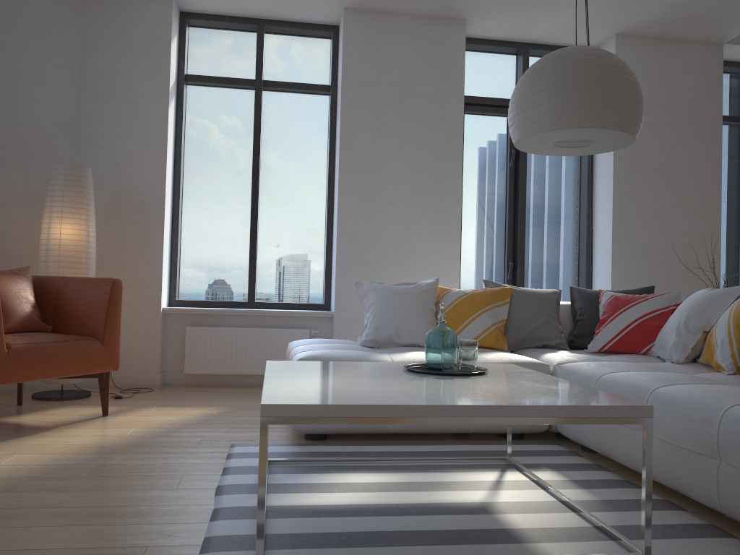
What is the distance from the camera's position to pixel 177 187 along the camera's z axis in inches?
203

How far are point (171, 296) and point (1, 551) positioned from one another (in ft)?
11.4

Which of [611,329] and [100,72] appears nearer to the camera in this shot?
[611,329]

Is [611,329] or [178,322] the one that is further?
[178,322]

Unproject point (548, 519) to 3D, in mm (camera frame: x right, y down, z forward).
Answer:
(590, 797, 2113)

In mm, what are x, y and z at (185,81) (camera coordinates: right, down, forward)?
(-1514, -1608, 5254)

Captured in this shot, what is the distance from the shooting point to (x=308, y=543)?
184cm

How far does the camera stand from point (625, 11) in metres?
4.99

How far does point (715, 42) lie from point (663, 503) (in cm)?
468

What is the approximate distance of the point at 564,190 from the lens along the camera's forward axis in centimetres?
579

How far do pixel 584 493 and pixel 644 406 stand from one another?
2.47 ft

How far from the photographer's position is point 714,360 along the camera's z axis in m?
2.95

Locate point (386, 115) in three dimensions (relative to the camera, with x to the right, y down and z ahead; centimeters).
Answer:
(13, -129, 508)

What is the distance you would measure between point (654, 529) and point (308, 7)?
4.44 meters

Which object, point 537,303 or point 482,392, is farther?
point 537,303

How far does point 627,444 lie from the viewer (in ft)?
8.50

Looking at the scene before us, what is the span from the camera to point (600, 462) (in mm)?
2929

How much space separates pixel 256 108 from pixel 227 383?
7.34 ft

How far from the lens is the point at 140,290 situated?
478cm

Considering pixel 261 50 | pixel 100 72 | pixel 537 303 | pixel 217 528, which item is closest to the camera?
pixel 217 528

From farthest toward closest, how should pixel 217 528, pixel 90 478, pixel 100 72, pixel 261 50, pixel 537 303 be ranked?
pixel 261 50 → pixel 100 72 → pixel 537 303 → pixel 90 478 → pixel 217 528

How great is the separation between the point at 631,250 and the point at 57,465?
4.53 meters

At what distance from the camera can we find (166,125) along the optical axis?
483 centimetres
